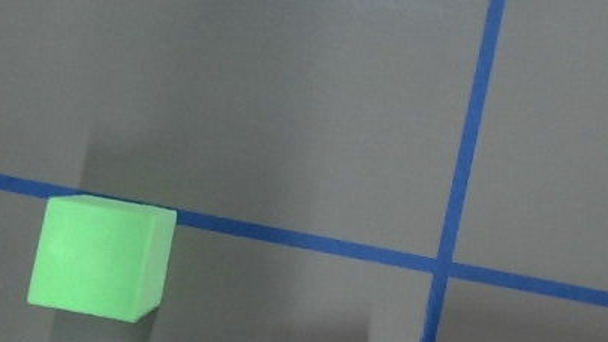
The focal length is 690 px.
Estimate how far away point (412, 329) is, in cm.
44.7
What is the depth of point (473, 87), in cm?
45.1
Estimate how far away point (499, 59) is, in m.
0.451
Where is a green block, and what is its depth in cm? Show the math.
Position in the image: (104, 246)
Edges: (40, 245), (165, 268)
Span in pixels = √((165 - 40)² + (268 - 245)²) = 127 px
Physical span ≈ 7.4 cm
Distance from the camera = focal length · physical span / span in pixels = 690 · 7.4 / 127 = 40.2 cm
